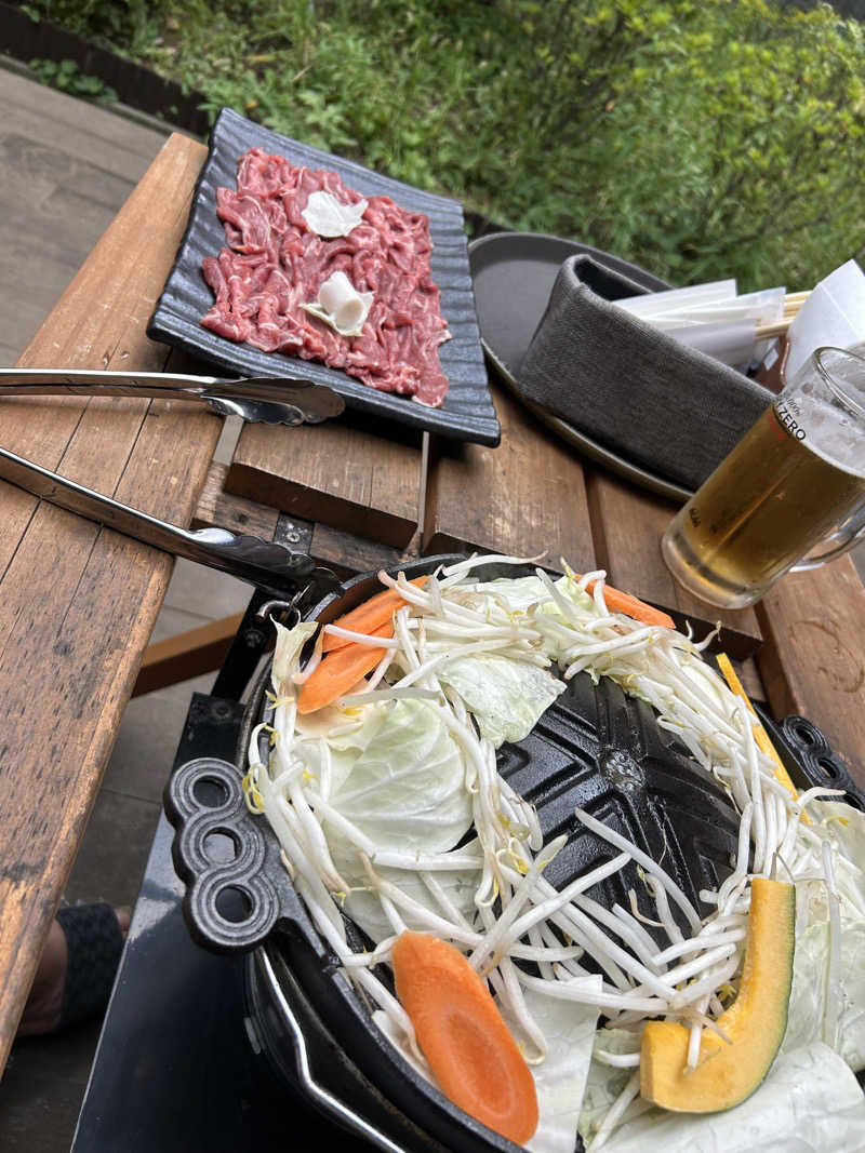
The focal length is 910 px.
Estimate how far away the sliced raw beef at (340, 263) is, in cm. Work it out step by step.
Edge pixels: (203, 259), (448, 339)
True size ≈ 19.0 cm
Size in pixels = √((448 - 203)² + (339 - 259)²) = 258 px
Depth = focal length × true size / size in pixels = 910 × 19.0 / 258 = 67.0 cm
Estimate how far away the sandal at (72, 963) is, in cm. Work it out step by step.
Edge pixels: (97, 902), (56, 1031)
True size ≈ 10.2 cm
Size in pixels = √((97 - 56)² + (1031 - 902)²) = 135 px
Depth = focal length × true size / size in pixels = 910 × 10.2 / 135 = 68.8 cm
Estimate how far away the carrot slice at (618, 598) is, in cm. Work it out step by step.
Edge pixels: (572, 578), (675, 624)
True size ≈ 6.1 cm
Size in pixels = √((675 - 572)² + (624 - 578)²) = 113 px
Depth = focal length × true size / size in pixels = 910 × 6.1 / 113 = 49.1 cm
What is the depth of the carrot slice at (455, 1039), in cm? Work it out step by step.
Edge pixels: (407, 932), (519, 1146)
True size ≈ 8.5 cm
Size in pixels = √((519 - 407)² + (1146 - 932)²) = 242 px
Depth = focal length × true size / size in pixels = 910 × 8.5 / 242 = 32.0 cm
